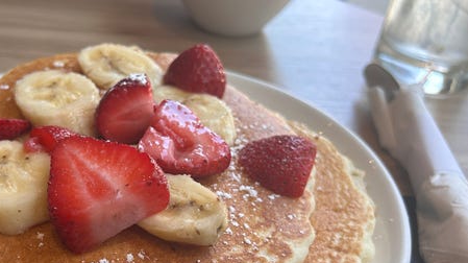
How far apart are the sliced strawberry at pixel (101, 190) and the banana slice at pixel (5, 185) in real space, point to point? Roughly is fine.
roughly 34 millimeters
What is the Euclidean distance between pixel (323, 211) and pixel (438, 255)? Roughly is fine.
roughly 49 millimeters
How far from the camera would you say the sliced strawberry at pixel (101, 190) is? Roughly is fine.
roughly 272 millimeters
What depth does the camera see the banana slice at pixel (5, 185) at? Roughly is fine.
roughly 284 millimeters
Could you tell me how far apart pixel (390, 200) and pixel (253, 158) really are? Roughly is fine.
roughly 59 millimeters
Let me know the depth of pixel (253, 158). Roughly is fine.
roughly 314 millimeters
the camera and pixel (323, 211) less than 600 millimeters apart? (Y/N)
Y
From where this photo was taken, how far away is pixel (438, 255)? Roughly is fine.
roughly 330 millimeters
